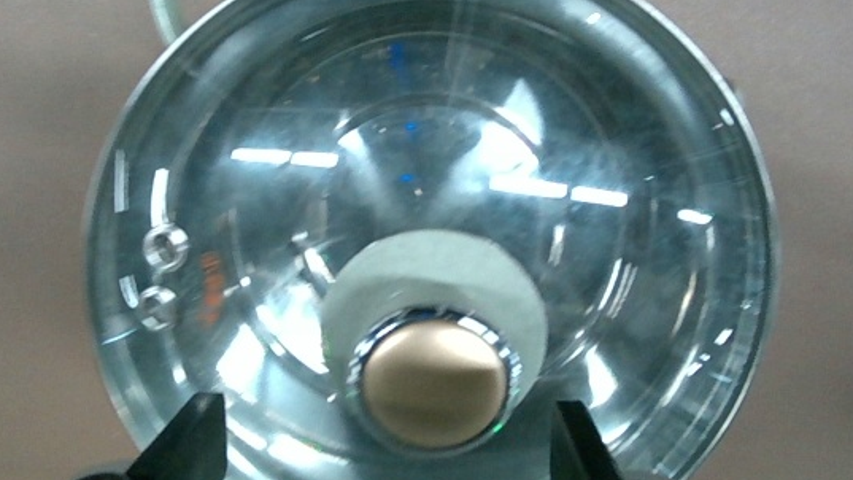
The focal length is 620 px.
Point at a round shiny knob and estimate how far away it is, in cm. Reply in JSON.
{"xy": [437, 375], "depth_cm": 15.5}
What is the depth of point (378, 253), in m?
0.176
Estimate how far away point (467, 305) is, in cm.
16.2
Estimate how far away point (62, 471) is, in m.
0.378
